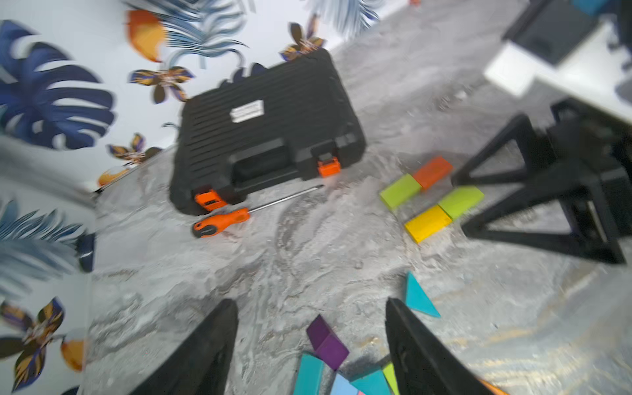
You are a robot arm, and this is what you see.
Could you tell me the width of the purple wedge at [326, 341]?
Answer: 3.5 cm
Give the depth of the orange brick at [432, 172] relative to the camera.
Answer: 37.0 cm
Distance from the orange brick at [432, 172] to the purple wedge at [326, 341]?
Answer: 29.1 cm
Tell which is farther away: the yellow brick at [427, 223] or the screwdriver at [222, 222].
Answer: the screwdriver
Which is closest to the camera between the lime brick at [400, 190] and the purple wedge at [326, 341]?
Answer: the purple wedge
